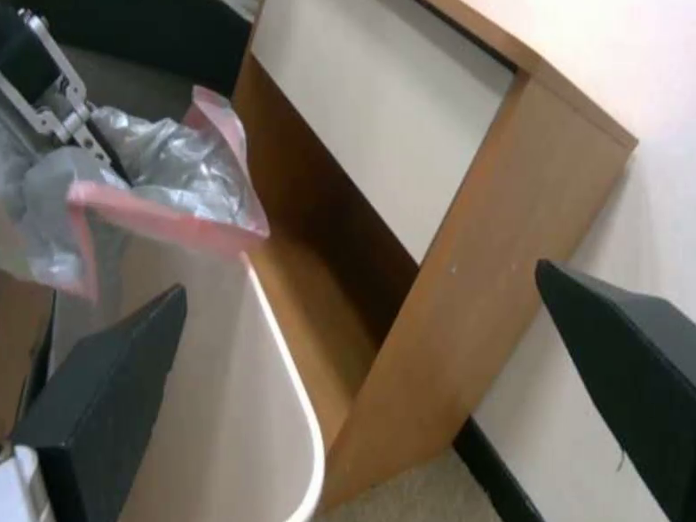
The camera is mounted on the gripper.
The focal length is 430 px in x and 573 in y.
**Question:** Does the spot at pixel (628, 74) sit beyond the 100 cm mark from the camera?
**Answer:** no

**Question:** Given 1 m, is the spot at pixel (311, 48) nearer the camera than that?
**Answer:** yes

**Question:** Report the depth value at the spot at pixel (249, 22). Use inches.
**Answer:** I'd estimate 25.0 in.

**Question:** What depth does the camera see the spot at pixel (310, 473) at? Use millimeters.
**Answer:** Roughly 207 mm from the viewpoint.

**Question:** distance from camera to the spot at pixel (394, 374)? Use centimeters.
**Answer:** It's 45.6 cm away.

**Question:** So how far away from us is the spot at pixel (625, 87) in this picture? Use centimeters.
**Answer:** Estimated at 56.9 cm.

